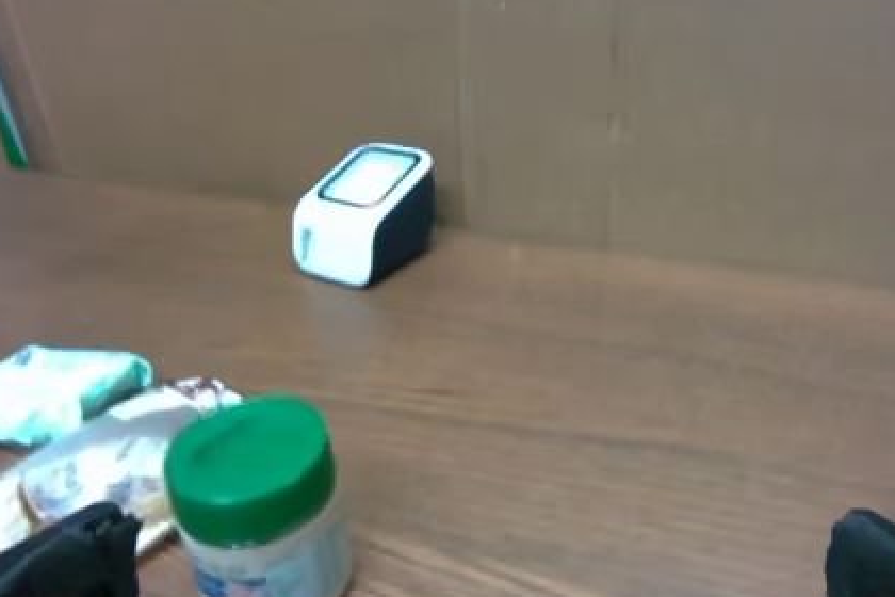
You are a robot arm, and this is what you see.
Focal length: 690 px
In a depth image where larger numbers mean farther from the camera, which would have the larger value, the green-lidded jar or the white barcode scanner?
the white barcode scanner
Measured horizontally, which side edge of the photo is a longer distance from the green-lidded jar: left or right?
right
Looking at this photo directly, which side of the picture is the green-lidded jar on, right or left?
left
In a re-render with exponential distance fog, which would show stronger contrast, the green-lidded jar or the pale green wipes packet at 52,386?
the green-lidded jar
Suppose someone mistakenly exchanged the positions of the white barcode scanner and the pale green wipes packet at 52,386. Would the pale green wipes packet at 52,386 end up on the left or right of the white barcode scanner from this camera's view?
right
